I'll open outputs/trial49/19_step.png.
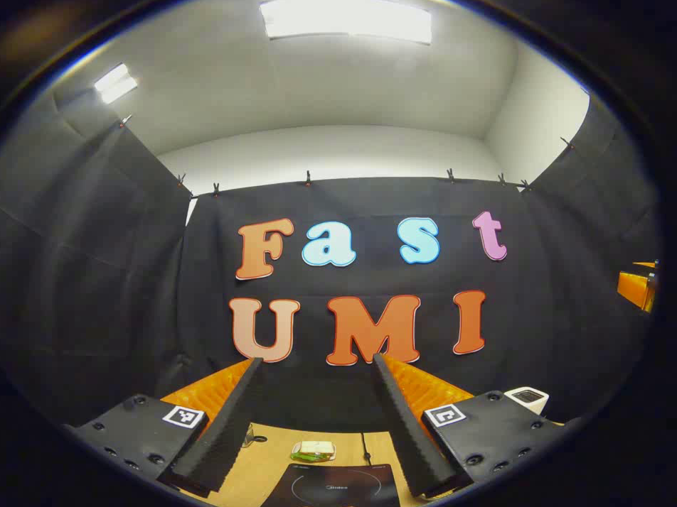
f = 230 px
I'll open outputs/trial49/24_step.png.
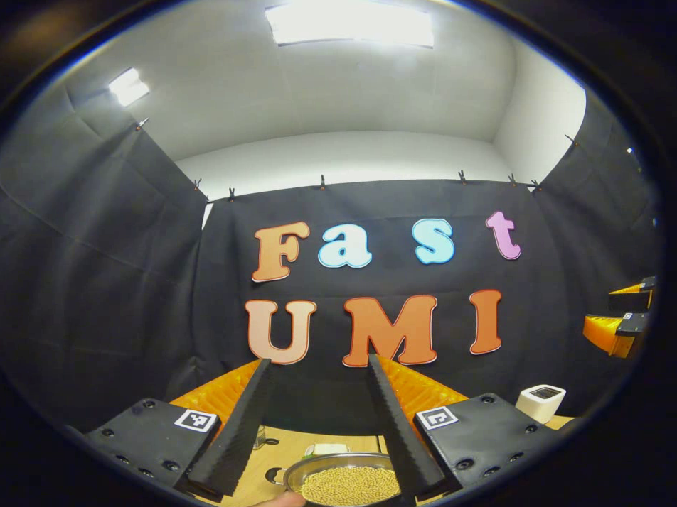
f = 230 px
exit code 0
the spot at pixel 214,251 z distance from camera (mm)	951
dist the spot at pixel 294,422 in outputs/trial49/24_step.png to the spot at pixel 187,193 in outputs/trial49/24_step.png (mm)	1287
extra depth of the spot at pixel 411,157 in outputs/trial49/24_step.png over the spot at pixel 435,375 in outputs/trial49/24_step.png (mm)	1389
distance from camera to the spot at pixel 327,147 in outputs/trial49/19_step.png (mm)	2115
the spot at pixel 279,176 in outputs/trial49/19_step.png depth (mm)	1947
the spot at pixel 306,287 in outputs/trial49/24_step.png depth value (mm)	855
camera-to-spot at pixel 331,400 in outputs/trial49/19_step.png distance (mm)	645
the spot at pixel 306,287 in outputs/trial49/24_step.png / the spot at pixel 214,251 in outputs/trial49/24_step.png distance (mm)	502
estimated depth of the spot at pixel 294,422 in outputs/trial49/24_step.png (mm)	628
